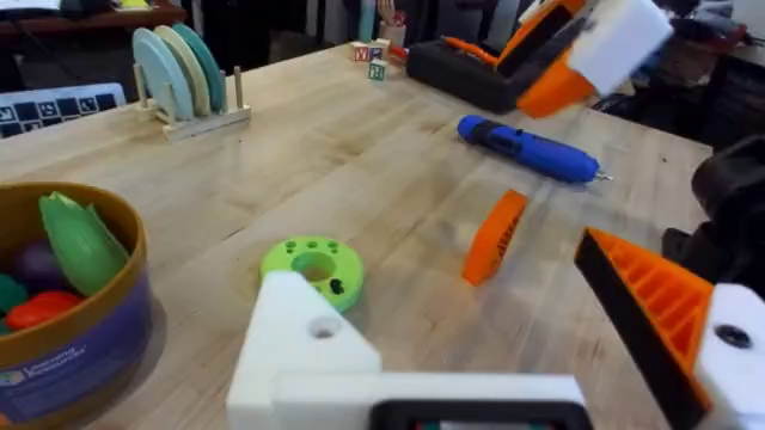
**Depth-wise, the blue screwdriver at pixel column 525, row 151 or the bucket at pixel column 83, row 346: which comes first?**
The bucket.

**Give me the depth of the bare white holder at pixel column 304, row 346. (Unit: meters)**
0.104 meters.

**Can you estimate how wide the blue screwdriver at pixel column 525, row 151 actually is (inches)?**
1.8 inches.

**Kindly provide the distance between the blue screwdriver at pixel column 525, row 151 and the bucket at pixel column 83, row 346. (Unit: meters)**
0.557 meters.

